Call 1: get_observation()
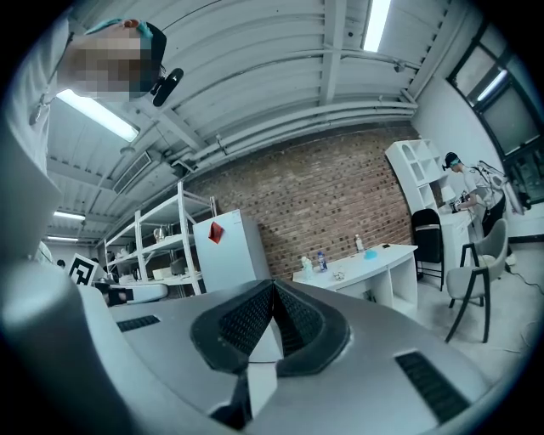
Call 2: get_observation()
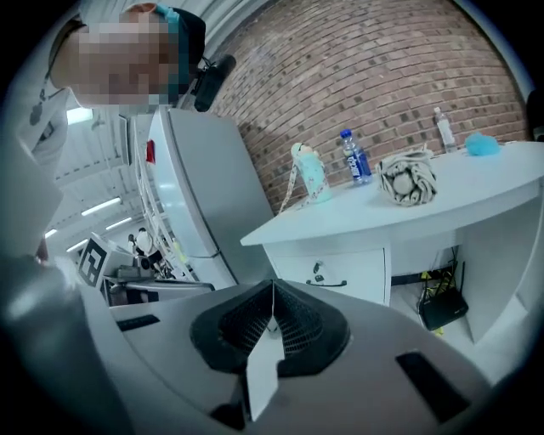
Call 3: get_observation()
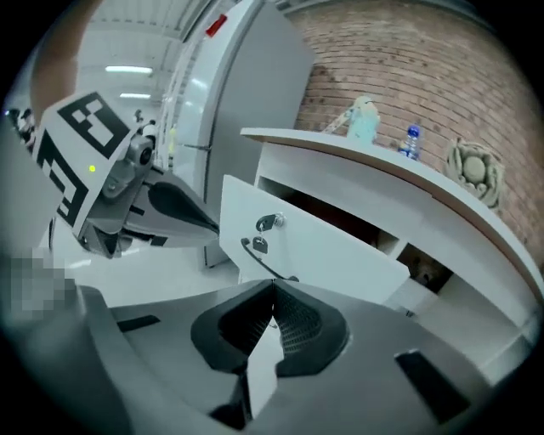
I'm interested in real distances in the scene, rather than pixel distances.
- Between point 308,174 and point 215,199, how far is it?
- I get 0.47 meters.
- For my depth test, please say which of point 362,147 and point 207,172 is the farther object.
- Point 207,172.
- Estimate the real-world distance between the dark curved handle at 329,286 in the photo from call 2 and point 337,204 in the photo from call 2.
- Around 0.22 meters, point to point.
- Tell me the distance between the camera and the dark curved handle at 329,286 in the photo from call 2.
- About 0.30 meters.
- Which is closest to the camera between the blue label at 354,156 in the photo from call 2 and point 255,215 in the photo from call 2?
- The blue label at 354,156 in the photo from call 2 is closest.
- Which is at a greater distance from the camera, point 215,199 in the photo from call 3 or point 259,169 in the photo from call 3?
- It would be point 215,199 in the photo from call 3.
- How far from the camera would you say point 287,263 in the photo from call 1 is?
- 1.51 meters or so.
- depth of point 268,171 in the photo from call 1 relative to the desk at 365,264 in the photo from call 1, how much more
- The gap is 0.78 meters.
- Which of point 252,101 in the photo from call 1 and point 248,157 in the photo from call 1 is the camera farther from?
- Point 248,157 in the photo from call 1 sits farther back.
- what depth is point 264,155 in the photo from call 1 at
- Roughly 1.78 meters.
